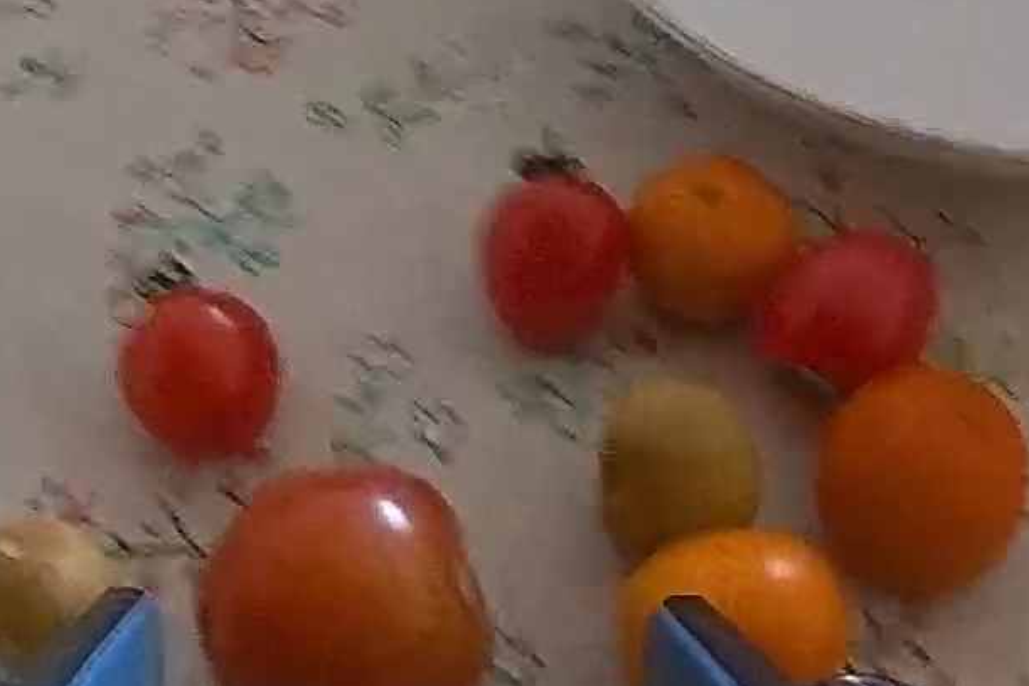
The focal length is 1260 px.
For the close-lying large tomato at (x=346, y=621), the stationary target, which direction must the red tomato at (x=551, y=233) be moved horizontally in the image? Left.
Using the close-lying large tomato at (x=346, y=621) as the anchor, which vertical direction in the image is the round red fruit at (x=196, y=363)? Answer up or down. Up.
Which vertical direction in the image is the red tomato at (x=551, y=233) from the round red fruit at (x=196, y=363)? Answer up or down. Up.
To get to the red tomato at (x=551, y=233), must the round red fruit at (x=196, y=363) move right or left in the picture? Right.
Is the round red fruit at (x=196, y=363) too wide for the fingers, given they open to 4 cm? No.
